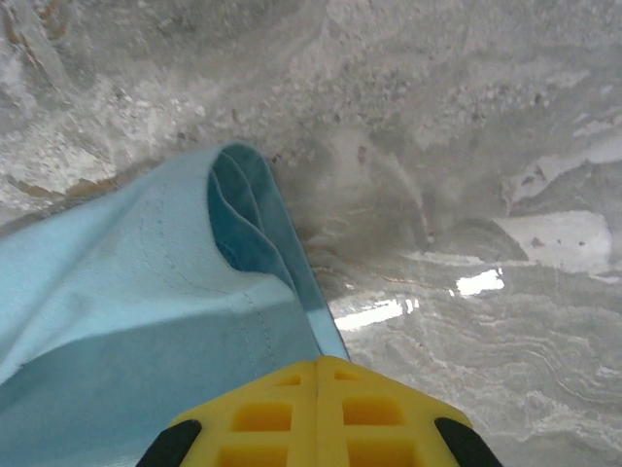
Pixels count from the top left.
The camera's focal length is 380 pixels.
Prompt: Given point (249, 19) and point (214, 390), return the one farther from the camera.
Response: point (214, 390)

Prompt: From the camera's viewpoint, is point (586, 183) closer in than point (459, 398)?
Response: yes

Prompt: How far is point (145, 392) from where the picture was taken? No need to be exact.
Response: about 14 centimeters

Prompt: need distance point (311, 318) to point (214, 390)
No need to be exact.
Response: about 4 centimeters

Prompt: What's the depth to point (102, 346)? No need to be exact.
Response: about 14 centimeters

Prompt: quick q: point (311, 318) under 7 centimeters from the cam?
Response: no

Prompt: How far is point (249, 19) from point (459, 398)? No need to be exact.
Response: about 14 centimeters

